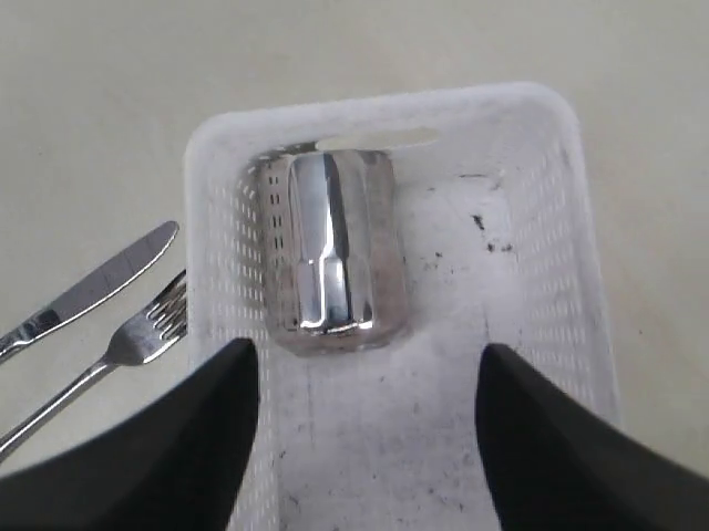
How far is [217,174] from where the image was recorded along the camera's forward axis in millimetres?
221

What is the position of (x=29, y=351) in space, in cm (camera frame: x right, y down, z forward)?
(-17.4, 5.8, 29.5)

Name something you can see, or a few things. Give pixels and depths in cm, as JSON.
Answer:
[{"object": "basket", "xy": [554, 221], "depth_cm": 21.8}, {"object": "cup", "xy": [329, 249], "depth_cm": 22.6}]

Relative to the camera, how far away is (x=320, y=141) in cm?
22.9

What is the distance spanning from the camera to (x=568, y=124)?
19.9 centimetres

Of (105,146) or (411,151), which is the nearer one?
(411,151)

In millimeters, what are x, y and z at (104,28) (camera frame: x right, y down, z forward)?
(-145, -126, 321)

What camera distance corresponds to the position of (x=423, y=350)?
0.275 metres

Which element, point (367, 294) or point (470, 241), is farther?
point (470, 241)

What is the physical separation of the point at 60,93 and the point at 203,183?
0.542 feet

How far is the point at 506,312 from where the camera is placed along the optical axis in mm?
274

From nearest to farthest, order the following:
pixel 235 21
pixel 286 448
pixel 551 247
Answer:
pixel 551 247
pixel 286 448
pixel 235 21

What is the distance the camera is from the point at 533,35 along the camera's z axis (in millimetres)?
295

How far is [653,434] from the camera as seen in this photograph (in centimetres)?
26.0

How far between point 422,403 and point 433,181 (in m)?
0.113

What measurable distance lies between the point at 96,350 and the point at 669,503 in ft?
0.949

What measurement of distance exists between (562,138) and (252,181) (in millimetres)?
129

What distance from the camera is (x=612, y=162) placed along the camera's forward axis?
28.1cm
